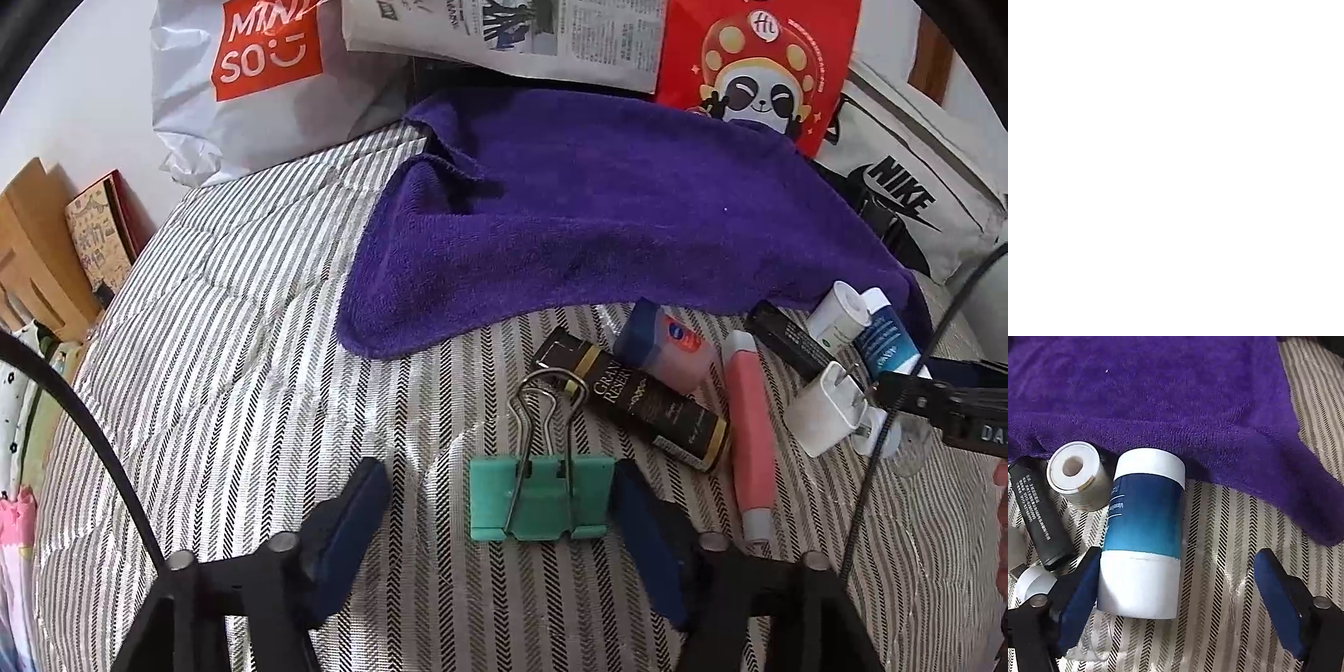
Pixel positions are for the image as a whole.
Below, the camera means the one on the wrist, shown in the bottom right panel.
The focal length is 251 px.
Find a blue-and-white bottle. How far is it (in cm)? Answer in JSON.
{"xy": [1143, 534], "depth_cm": 10.0}
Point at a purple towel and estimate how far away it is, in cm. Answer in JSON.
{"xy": [1114, 380], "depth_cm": 18.6}
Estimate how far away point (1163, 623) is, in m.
0.112
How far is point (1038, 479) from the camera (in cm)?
14.2
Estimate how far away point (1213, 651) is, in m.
0.104
